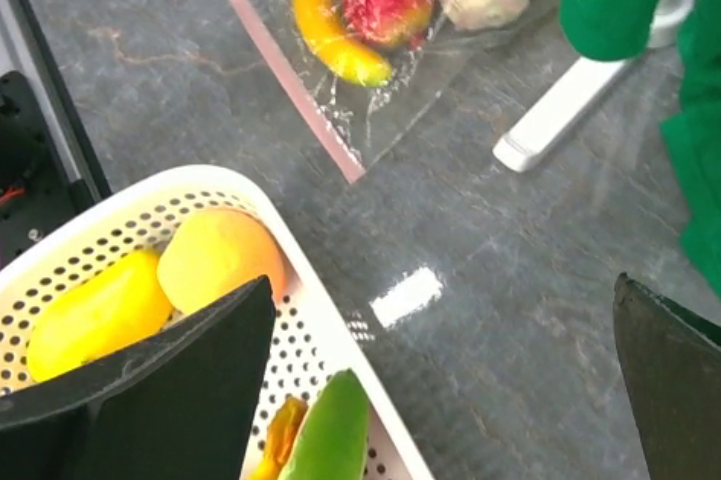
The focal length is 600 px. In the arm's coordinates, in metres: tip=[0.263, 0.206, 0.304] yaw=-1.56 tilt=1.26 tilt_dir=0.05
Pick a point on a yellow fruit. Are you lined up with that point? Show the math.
Yellow fruit: pixel (119, 308)
Where the gripper would land if it went straight down: (496, 398)
Error right in the image ≈ -0.259 m
Error up in the image ≈ 0.060 m
Image right, in the arm's axes = (cos(yaw), sin(yaw)) = (cos(-1.56), sin(-1.56)) = (0.011, -1.000)
Image up, in the arm's axes = (-sin(yaw), cos(yaw)) = (1.000, 0.011)
Move = error right × image right + error up × image up = -0.259 × (0.011, -1.000) + 0.060 × (1.000, 0.011) = (0.057, 0.260) m
Target = tip + move = (0.263, 0.206) + (0.057, 0.260) = (0.320, 0.466) m
Length of the move = √(0.057² + 0.260²) = 0.266 m
Lined up (within 0.02 m)? 0.266 ≥ 0.02, so no
